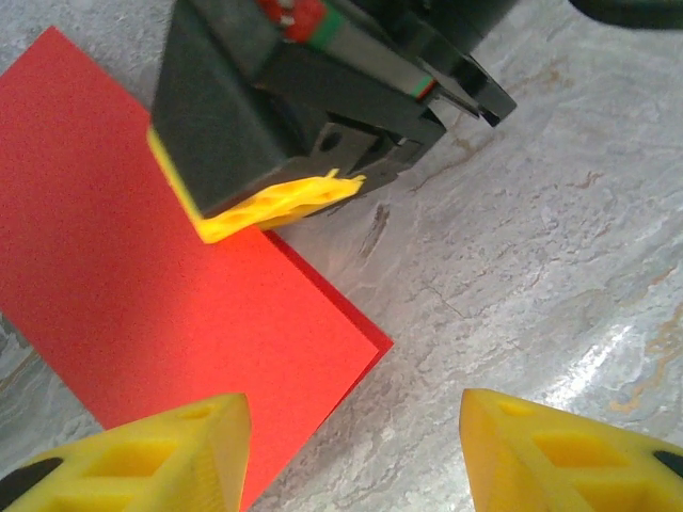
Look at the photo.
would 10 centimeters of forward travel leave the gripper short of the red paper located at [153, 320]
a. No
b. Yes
a
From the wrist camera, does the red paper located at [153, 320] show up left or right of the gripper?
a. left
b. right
a
